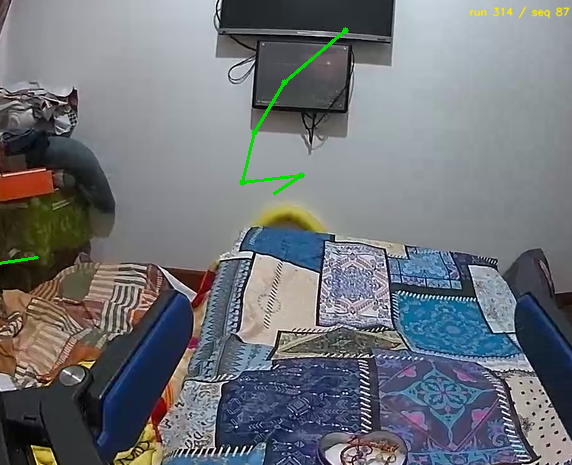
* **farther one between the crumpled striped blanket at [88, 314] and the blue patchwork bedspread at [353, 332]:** crumpled striped blanket
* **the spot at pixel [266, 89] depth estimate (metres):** 1.50
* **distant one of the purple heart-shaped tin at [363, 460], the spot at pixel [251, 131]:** spot at pixel [251, 131]
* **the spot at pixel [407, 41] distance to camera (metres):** 1.46
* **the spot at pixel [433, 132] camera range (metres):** 1.56
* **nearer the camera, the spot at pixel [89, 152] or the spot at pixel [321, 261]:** spot at pixel [321, 261]
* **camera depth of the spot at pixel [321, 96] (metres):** 1.49
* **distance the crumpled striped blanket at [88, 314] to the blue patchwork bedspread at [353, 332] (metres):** 0.75
